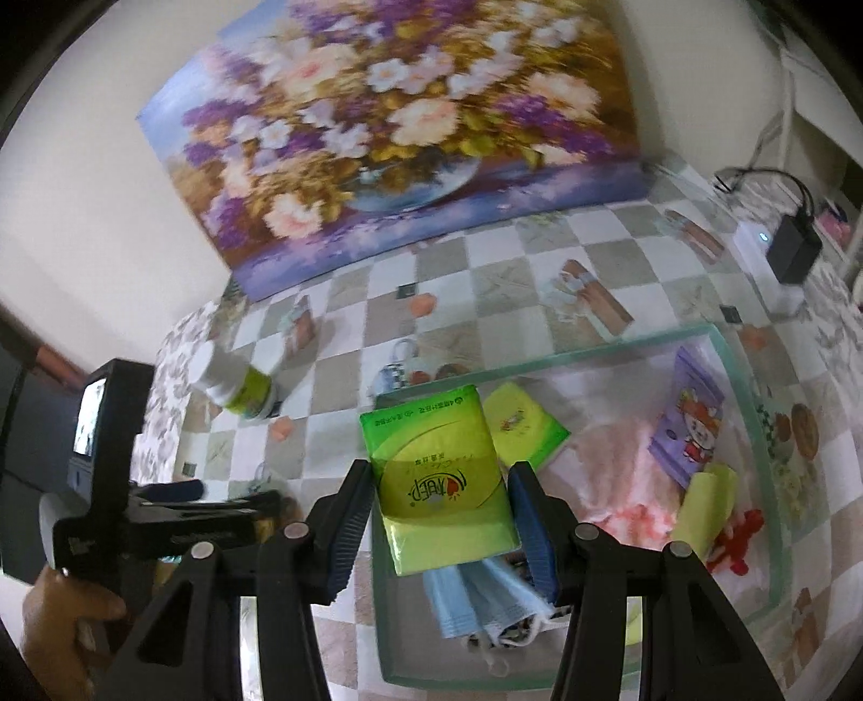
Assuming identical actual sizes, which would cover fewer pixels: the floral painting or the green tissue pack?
The floral painting
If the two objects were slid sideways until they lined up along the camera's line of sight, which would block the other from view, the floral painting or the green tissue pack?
The green tissue pack
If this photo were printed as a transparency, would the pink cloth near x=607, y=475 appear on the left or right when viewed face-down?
Left
